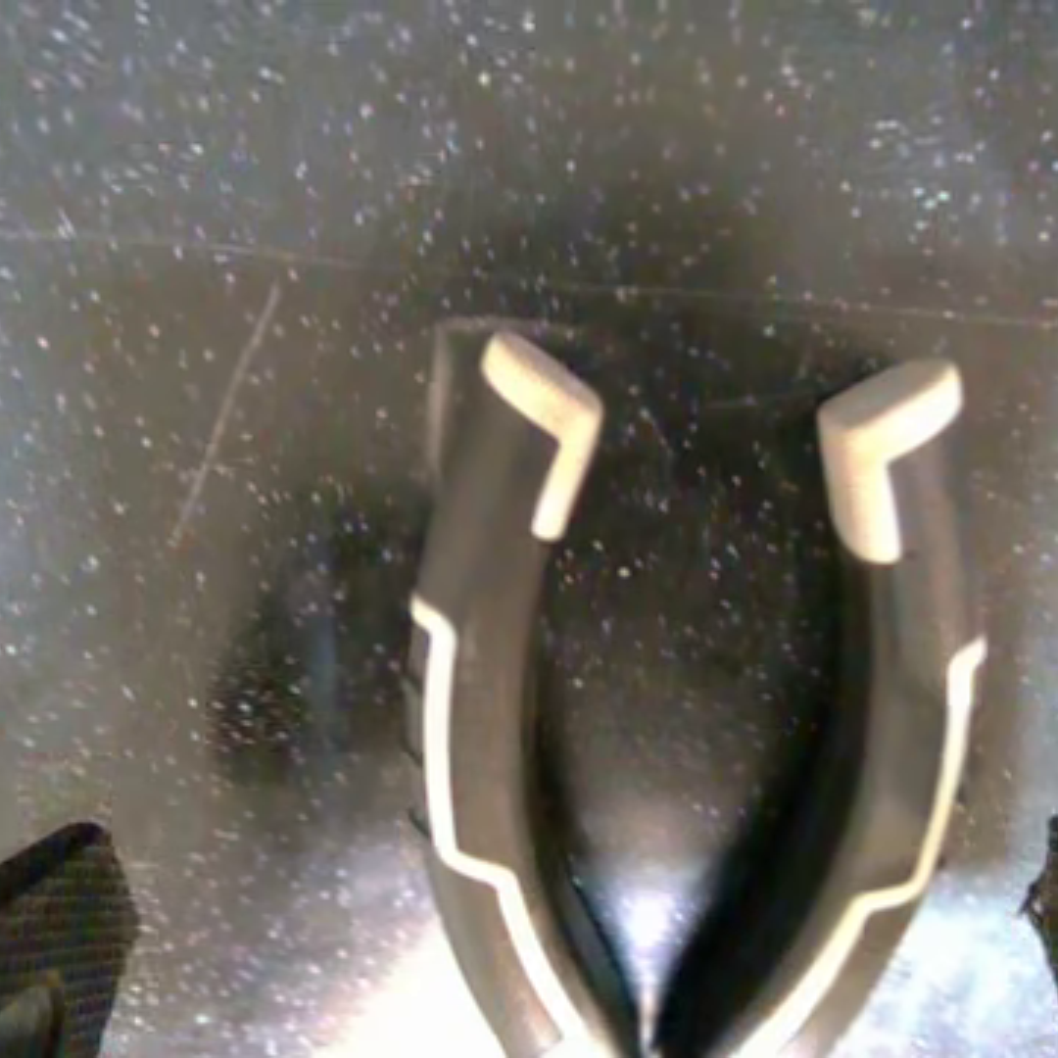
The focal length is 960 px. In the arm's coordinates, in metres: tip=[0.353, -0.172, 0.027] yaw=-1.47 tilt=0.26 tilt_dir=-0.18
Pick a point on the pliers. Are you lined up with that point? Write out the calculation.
Pliers: pixel (768, 1000)
Going straight down, the gripper lands at: (563, 871)
Gap right in the picture ≈ 0.022 m
Gap up in the picture ≈ -0.014 m
Picture right, in the arm's axes = (cos(yaw), sin(yaw)) = (cos(-1.47), sin(-1.47)) = (0.101, -0.995)
Picture up, in the arm's axes = (-sin(yaw), cos(yaw)) = (0.995, 0.101)
Move = gap right × picture right + gap up × picture up = 0.022 × (0.101, -0.995) + (-0.014) × (0.995, 0.101) = (-0.012, -0.023) m
Goal = tip + move = (0.353, -0.172) + (-0.012, -0.023) = (0.341, -0.195) m
Distance to move = √((-0.012)² + (-0.023)²) = 0.026 m
Lined up (within 0.02 m)? 0.026 ≥ 0.02, so no
